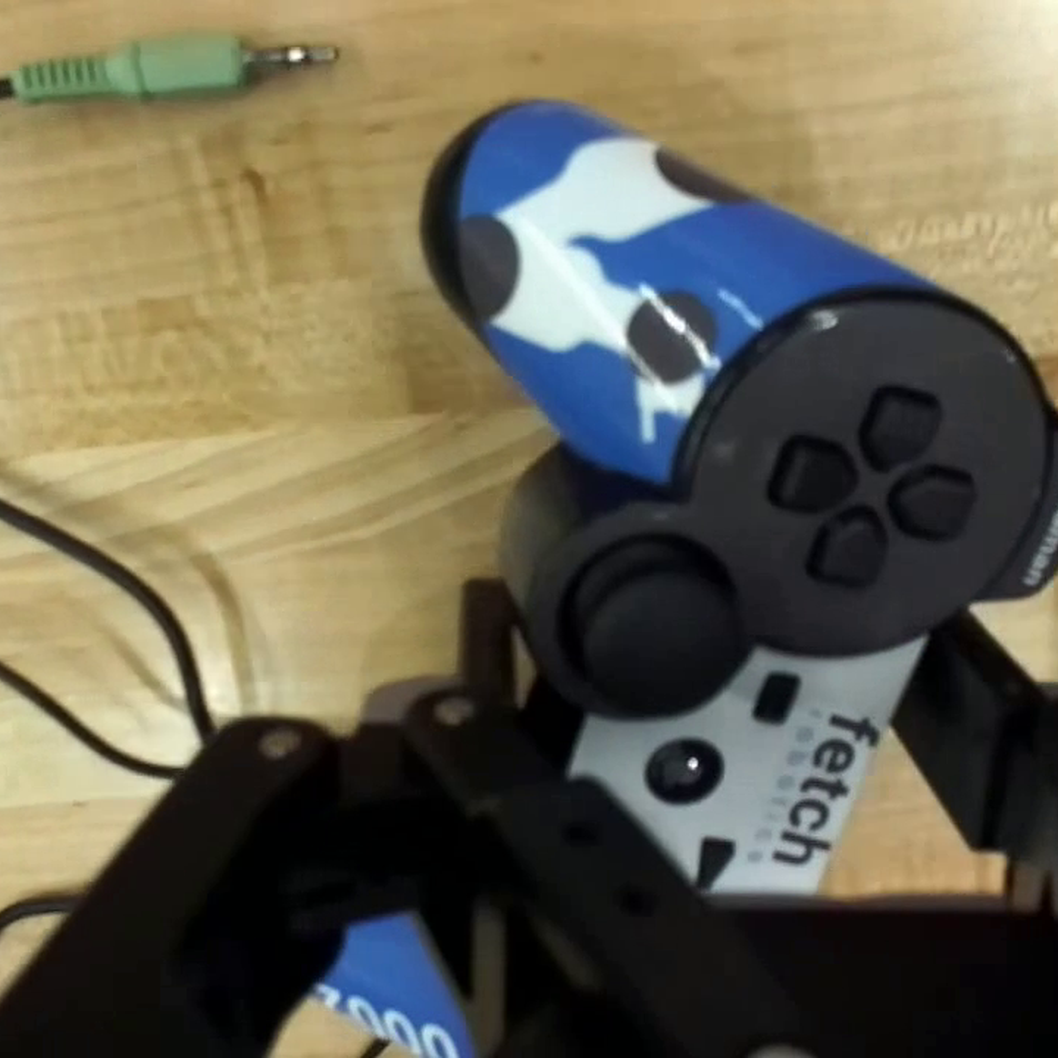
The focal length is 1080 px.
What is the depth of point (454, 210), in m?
0.150
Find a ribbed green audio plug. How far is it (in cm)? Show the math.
Position in the image: (202, 63)
Endpoints: (10, 79), (337, 53)
Apparent span = √((337 - 10)² + (79 - 53)²) = 328 px
Real span ≈ 5.1 cm
Distance = focal length · real span / apparent span = 1080 · 5.1 / 328 = 16.8 cm
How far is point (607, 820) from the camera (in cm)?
9.5
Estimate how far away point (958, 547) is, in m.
0.131
